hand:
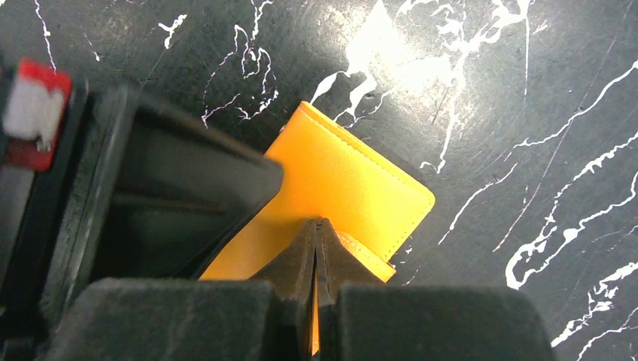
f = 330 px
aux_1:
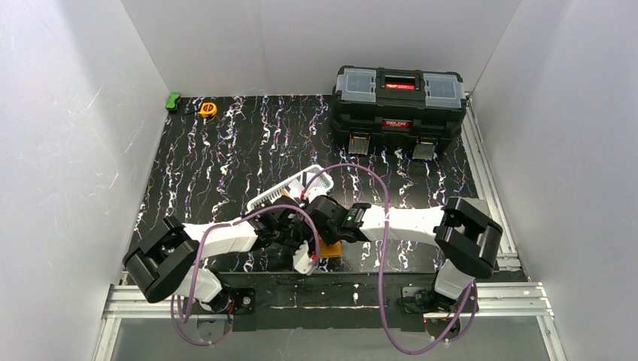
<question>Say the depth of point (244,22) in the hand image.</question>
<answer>13.6 centimetres</answer>
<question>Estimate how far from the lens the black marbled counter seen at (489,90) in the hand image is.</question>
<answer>14.4 centimetres</answer>
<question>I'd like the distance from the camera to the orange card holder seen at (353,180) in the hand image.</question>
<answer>15.0 centimetres</answer>
